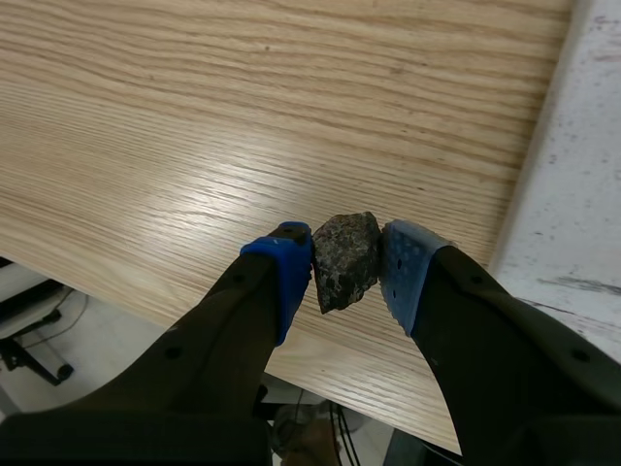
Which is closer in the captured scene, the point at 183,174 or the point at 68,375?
the point at 183,174

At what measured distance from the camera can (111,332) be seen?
1202mm

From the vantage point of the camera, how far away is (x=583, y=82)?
0.088m

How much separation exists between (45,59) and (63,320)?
138.9 cm

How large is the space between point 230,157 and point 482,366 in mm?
113

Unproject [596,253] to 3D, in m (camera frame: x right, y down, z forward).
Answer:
(0.075, 0.004, 0.101)

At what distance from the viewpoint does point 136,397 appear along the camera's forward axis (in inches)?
2.58

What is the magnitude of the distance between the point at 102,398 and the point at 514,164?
11.7 centimetres

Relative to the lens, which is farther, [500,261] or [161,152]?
[161,152]

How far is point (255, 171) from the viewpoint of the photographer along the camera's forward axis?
0.148 metres

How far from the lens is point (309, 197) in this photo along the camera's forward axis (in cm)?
14.3

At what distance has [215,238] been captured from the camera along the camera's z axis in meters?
0.170

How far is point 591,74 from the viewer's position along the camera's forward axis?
8.7 centimetres

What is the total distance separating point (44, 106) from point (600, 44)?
220 millimetres

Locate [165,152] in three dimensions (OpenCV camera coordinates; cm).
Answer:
(-6.4, -3.7, 16.3)

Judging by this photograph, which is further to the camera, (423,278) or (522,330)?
(423,278)

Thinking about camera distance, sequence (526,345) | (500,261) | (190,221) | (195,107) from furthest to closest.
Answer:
(190,221) > (195,107) > (500,261) > (526,345)

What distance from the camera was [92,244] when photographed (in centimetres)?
20.9

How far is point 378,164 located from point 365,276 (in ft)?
0.125

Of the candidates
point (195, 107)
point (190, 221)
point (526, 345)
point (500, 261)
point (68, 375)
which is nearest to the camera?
point (526, 345)

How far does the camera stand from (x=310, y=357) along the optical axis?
0.175 meters

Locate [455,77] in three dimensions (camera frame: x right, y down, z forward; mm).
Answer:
(41, -47, 108)

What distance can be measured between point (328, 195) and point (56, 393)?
6.044ft
